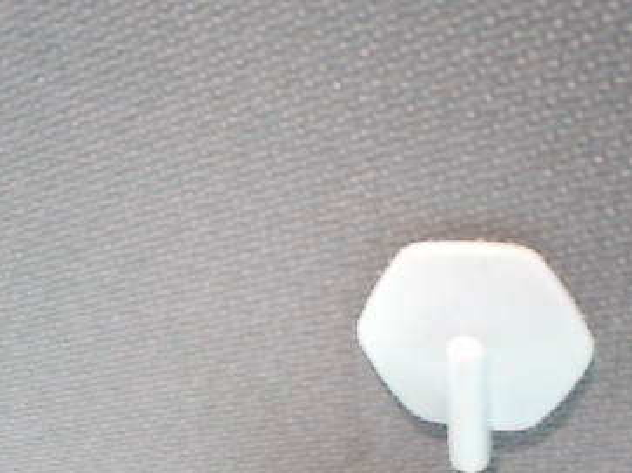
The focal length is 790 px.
Input: Would you say the hook located at (476, 338) is behind the point at (77, 324), depth-wise, from the camera's view? Yes or no?
Output: no
Input: What's the distance to the point at (484, 423) from the camera position?
Output: 4.4 in
Input: In this picture, how far from the camera is the point at (396, 56)?
Output: 3.9 in
Input: Check: the point at (413, 136) nearer than 2 in to camera? Yes or no?
Output: no
Input: Please compute the straight-line distance between the point at (77, 324) and the point at (413, 136).
Output: 2.7 in
